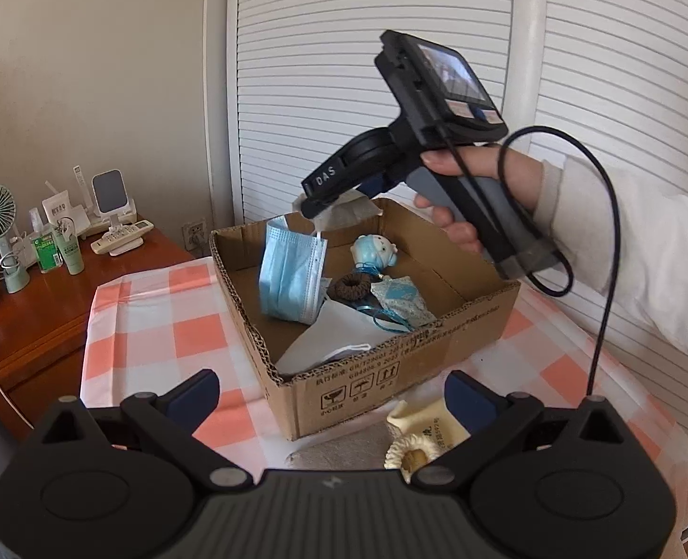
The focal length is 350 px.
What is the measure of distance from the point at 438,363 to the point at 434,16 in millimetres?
543

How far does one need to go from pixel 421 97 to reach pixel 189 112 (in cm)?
88.1

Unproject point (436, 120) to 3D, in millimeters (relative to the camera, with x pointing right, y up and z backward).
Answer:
(52, 89, -179)

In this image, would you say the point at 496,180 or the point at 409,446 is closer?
the point at 496,180

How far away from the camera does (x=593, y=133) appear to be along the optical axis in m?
0.36

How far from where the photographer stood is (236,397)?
0.948 feet

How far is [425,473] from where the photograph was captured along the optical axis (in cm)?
6.0

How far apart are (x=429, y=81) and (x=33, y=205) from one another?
0.89 m

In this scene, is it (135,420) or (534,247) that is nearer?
(135,420)

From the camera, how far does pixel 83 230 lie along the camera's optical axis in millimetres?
597

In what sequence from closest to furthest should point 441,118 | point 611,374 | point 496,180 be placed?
point 441,118 → point 496,180 → point 611,374

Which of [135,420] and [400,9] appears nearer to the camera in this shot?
[135,420]

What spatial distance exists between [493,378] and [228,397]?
25.4cm

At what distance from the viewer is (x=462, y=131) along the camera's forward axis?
190 millimetres

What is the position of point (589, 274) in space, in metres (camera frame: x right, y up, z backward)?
(0.169, 0.005, -0.200)

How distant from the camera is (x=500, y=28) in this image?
0.40 meters

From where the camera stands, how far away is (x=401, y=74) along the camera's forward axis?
18.0 centimetres

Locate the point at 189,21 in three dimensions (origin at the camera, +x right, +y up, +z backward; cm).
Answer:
(-40.2, 69.6, -68.9)

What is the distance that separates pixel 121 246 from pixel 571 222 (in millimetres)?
699

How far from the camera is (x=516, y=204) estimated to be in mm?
201

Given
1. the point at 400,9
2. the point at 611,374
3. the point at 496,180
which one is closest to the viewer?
the point at 496,180

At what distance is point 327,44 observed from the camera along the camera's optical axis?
0.61m

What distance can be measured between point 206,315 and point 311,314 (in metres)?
0.13
